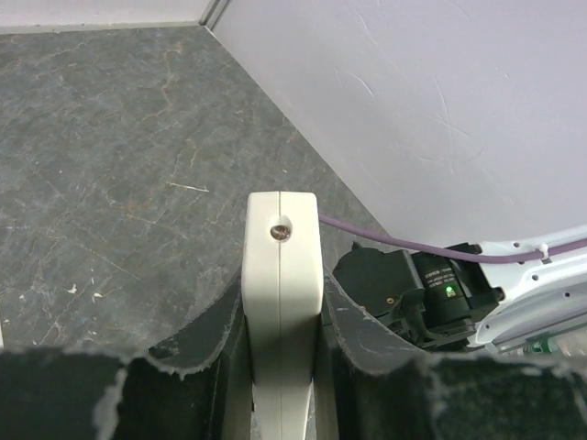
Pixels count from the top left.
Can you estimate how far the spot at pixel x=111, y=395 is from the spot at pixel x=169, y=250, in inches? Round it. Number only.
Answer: 20
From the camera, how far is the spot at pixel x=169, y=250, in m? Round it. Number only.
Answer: 0.51
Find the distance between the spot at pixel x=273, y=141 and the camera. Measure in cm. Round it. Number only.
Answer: 80
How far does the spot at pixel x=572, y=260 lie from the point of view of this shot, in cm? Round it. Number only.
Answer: 36
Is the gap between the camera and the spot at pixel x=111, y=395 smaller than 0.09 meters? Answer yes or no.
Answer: yes
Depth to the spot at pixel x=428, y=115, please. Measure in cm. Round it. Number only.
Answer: 79
